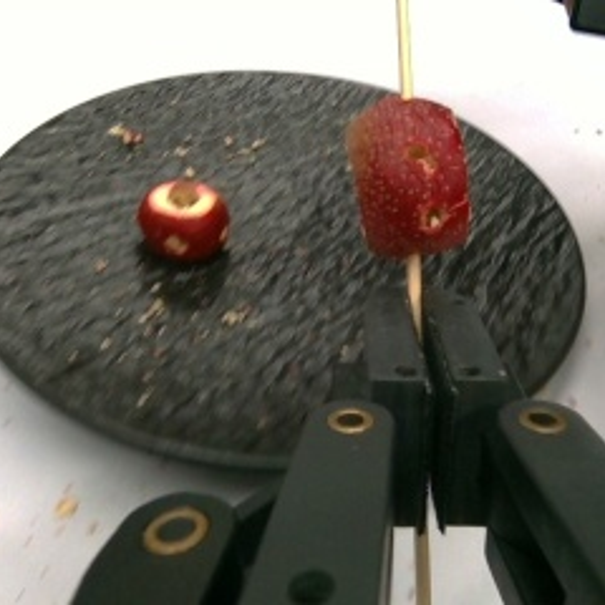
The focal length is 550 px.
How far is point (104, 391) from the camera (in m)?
0.14
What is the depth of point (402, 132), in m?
0.08
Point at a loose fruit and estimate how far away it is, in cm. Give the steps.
Pixel: (182, 218)
Edge pixels: (137, 220), (228, 220)
Apparent size = 228 − 137 = 91 px
Actual size ≈ 2.9 cm
Depth = focal length × actual size ÷ apparent size = 550 × 2.9 ÷ 91 = 17.5 cm
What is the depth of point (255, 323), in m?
0.17
